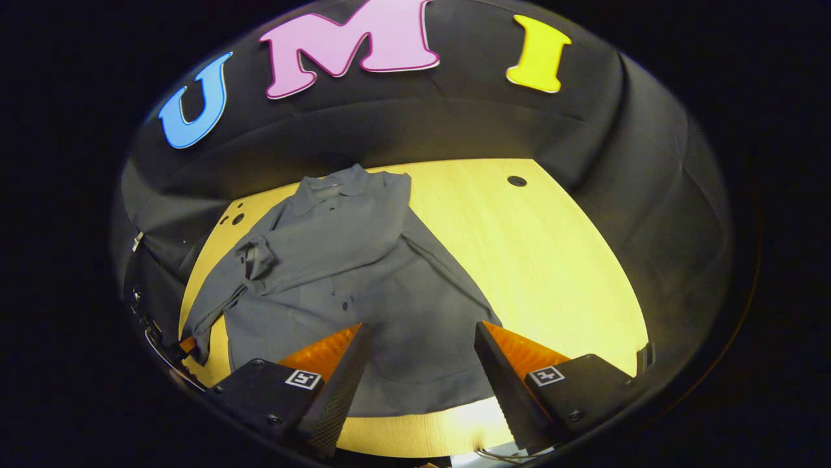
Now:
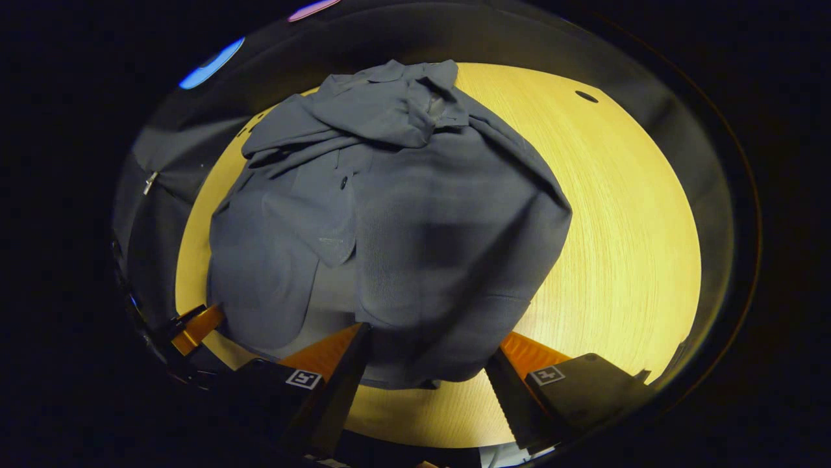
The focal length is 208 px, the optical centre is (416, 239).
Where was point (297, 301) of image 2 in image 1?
hidden
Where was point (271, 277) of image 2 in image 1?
hidden
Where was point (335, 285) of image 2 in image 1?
hidden
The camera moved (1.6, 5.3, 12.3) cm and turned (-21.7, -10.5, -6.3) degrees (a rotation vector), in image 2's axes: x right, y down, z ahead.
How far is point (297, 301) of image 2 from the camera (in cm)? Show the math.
In image 1: hidden, so can't triangulate
Estimated depth: about 16.1 cm
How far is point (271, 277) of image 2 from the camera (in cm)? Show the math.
In image 1: hidden, so can't triangulate
Estimated depth: about 17.1 cm
